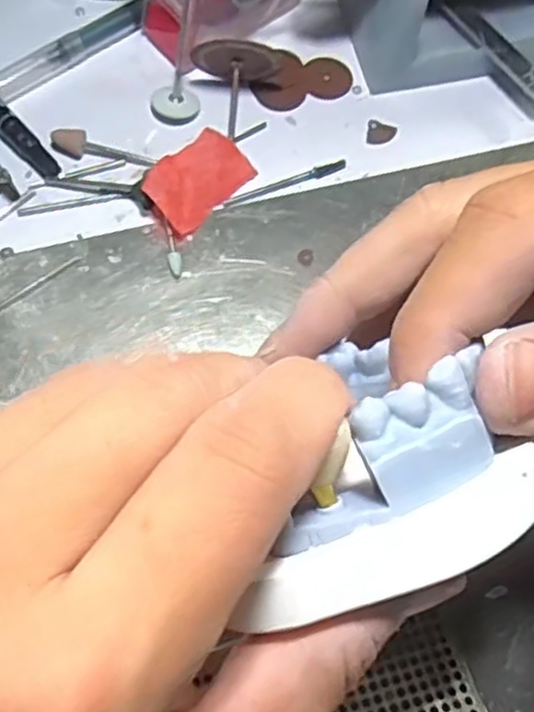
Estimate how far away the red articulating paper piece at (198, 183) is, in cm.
26.4
